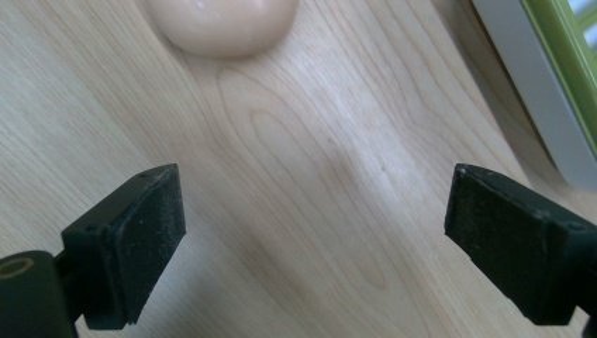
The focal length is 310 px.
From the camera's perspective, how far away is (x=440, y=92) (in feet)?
0.454

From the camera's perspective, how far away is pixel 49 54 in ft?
0.379

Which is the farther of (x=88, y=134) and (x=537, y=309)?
(x=88, y=134)

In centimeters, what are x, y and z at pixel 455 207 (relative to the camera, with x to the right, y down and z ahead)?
(4.6, 1.2, 9.0)

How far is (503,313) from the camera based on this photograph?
16.0cm

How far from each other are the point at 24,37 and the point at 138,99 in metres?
0.044

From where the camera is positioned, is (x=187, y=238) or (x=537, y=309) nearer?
(x=537, y=309)

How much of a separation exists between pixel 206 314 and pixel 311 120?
0.100 metres

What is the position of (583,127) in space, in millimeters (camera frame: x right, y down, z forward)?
(108, -16, 115)

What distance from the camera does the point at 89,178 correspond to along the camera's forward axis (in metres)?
0.124

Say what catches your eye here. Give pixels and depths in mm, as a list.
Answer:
- soap (217,24): 108 mm
- dish (541,85): 119 mm

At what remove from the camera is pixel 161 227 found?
0.080 meters

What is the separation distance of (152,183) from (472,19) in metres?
0.147

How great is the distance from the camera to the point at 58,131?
0.394 ft

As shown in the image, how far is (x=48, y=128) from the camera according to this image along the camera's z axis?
0.120m

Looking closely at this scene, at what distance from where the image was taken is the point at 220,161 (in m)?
0.130

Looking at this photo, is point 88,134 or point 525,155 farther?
point 525,155

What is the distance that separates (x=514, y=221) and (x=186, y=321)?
0.135 metres
